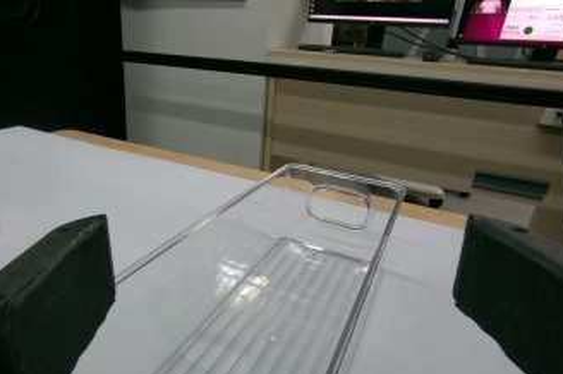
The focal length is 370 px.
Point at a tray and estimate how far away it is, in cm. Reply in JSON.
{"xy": [227, 335], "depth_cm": 23.2}
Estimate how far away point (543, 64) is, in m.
1.30
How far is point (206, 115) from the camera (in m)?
1.67
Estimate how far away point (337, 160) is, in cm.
150.8
